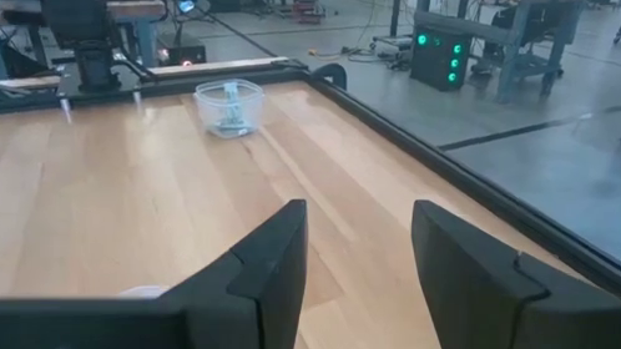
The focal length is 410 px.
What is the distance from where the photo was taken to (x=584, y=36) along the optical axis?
5064 mm

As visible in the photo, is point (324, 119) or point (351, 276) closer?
point (351, 276)

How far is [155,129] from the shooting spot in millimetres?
583

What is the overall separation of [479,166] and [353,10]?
320.7 cm

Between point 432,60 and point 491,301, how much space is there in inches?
141.44

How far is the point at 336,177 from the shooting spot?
47.3 cm

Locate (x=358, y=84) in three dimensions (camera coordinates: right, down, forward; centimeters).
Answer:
(41.5, -77.8, 342.8)

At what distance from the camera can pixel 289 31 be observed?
423.4 centimetres

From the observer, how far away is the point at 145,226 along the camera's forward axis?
0.386 meters

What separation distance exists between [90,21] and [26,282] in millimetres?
426

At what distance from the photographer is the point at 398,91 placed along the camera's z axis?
3.294m

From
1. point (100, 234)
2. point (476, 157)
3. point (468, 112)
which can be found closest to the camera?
point (100, 234)

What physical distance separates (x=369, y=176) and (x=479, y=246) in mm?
404

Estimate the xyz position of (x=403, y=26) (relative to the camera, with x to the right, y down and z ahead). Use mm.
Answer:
(1027, -1630, 4352)

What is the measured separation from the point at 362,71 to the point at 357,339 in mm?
3649

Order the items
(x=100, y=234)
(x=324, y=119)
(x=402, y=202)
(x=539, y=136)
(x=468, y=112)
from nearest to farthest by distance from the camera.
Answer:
(x=100, y=234) → (x=402, y=202) → (x=324, y=119) → (x=539, y=136) → (x=468, y=112)

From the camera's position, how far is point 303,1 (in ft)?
15.423

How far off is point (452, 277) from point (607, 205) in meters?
2.334

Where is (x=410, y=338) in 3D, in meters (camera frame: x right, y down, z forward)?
(0.070, 0.113, 0.281)

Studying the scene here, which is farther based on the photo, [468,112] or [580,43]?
[580,43]

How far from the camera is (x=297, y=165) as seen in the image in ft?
1.634

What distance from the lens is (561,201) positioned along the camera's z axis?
193.8cm

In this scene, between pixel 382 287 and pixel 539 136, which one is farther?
pixel 539 136
